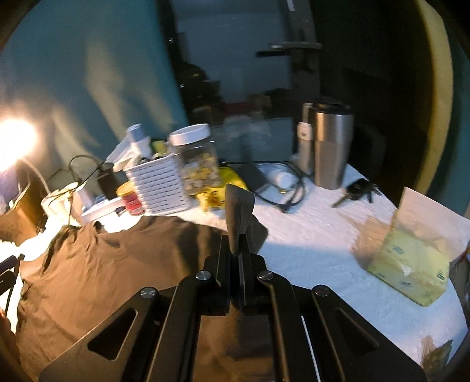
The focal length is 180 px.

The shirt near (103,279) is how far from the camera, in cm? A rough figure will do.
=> 22 centimetres
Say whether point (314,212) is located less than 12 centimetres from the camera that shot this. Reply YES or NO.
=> NO
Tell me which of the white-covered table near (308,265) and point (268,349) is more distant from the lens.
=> the white-covered table near (308,265)
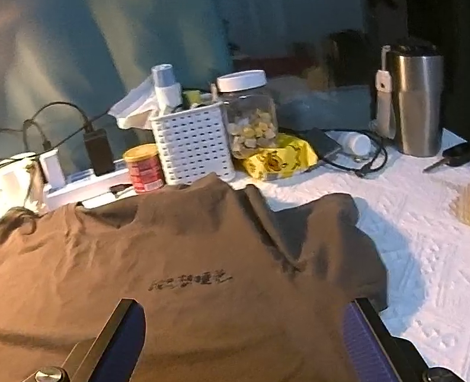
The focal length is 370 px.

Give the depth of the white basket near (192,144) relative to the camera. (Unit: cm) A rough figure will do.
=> 49 centimetres
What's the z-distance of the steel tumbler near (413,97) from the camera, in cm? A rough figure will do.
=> 46 centimetres
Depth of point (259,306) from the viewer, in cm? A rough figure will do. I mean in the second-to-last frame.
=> 7 centimetres
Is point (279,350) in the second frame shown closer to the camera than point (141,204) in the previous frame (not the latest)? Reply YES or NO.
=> YES
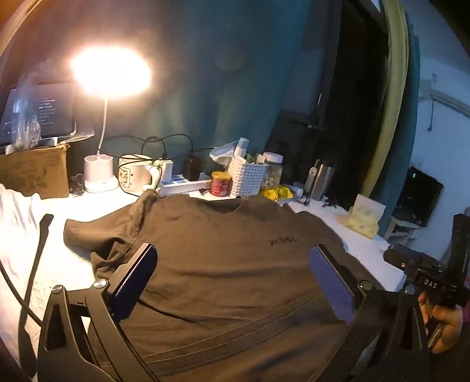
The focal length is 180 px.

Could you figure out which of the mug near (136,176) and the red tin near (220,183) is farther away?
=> the red tin
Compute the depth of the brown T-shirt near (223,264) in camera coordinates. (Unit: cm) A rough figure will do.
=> 29 centimetres
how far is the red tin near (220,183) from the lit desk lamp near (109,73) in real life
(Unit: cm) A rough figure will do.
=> 42 centimetres
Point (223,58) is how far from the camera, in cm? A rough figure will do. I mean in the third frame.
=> 37 centimetres
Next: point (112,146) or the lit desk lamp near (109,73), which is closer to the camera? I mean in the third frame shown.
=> the lit desk lamp near (109,73)
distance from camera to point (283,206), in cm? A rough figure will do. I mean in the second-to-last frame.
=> 43 centimetres
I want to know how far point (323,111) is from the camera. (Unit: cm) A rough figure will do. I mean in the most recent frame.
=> 69 centimetres
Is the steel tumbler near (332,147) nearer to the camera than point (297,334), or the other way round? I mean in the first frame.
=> point (297,334)
